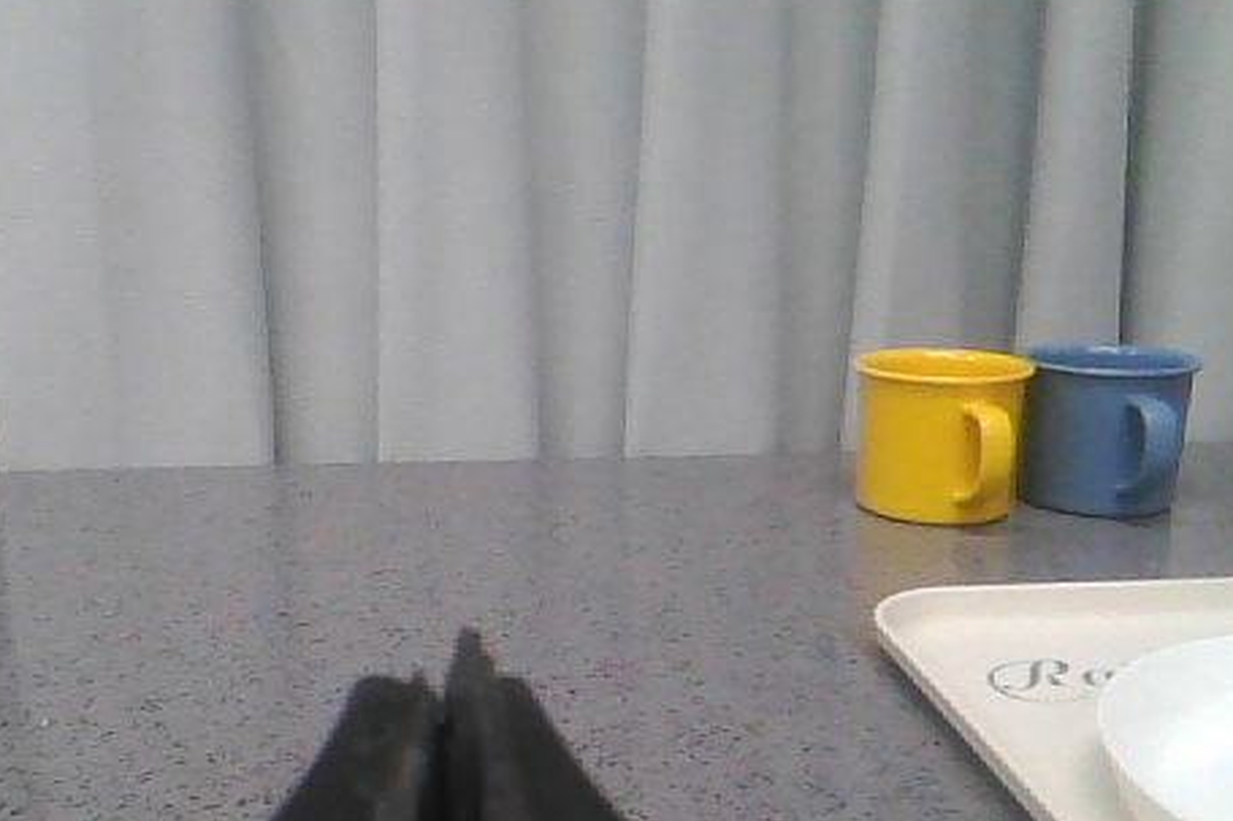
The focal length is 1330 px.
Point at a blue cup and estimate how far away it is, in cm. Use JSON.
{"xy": [1109, 405], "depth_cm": 58.1}
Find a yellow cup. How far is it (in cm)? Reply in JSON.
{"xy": [941, 407], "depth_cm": 57.4}
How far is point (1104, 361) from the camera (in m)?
0.635
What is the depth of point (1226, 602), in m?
0.472
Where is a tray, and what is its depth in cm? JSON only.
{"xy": [1014, 662], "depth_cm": 43.7}
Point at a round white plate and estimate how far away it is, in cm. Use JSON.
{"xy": [1207, 719], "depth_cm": 37.9}
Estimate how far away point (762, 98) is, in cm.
68.3
